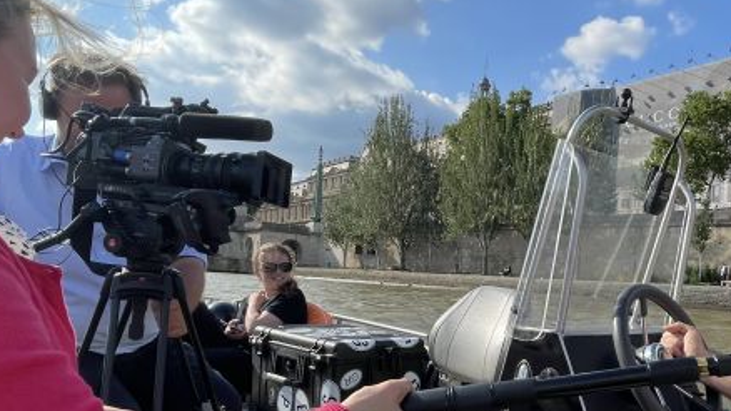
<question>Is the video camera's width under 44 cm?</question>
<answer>Yes.</answer>
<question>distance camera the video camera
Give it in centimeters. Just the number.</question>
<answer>109.0</answer>
